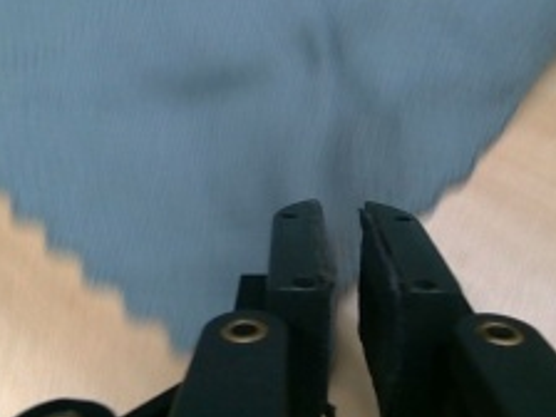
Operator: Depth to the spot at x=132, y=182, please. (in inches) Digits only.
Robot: 5.4
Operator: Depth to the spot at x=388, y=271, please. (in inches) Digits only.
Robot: 3.0
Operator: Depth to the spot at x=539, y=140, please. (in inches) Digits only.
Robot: 5.9
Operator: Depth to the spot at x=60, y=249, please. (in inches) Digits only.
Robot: 5.2
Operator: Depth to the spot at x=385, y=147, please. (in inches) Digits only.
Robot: 5.4
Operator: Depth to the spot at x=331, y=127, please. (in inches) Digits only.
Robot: 5.6
